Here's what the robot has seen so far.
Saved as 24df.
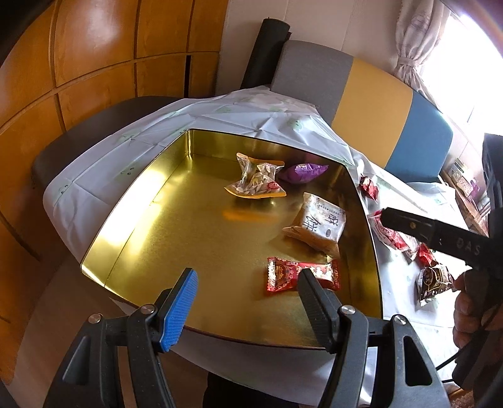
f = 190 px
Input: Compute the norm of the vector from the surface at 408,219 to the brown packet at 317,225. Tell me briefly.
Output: 11 cm or so.
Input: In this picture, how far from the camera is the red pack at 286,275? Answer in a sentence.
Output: It's 18 cm away.
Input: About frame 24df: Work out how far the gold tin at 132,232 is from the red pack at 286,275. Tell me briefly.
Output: approx 18 cm
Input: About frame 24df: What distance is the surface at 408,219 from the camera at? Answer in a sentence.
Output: The camera is 11 cm from the surface at 408,219.
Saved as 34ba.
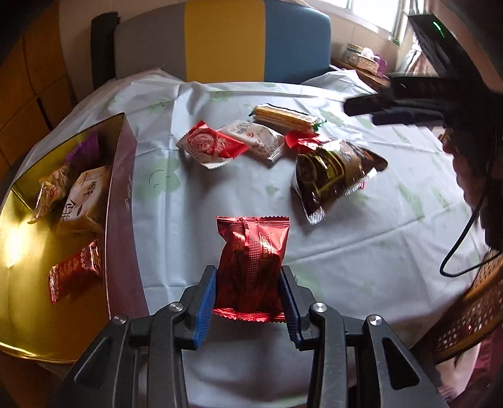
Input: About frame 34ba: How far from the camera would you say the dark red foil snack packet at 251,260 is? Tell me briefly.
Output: Depth: 11 cm.
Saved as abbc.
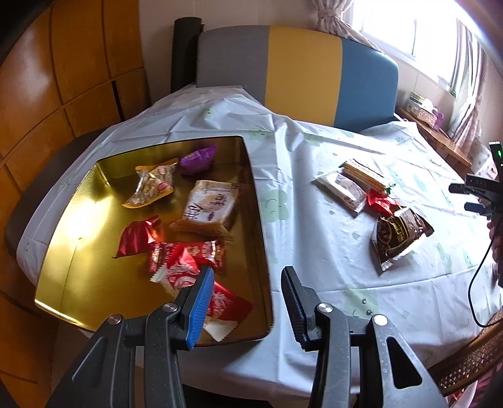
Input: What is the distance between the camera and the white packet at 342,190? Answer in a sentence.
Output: The camera is 26 cm from the white packet at 342,190.
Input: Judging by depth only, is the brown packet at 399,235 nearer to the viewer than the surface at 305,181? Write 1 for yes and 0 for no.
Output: 1
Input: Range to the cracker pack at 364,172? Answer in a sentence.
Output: I'd say 28 cm.
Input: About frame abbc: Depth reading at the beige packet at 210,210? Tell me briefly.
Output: 21 cm.
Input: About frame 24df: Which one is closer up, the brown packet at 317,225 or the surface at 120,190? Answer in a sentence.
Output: The brown packet at 317,225 is the nearer one.
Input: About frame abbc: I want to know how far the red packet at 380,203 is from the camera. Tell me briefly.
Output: 25 cm from the camera.
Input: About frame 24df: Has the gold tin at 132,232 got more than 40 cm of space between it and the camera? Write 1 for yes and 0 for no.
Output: 0
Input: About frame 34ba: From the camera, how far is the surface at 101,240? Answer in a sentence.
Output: That's 13 cm.
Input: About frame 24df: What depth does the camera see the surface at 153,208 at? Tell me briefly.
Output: Roughly 23 cm.
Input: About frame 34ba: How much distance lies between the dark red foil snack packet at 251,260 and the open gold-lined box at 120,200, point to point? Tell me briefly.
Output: ~11 cm
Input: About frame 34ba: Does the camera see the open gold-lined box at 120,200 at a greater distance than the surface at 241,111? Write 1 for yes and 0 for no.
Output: 0
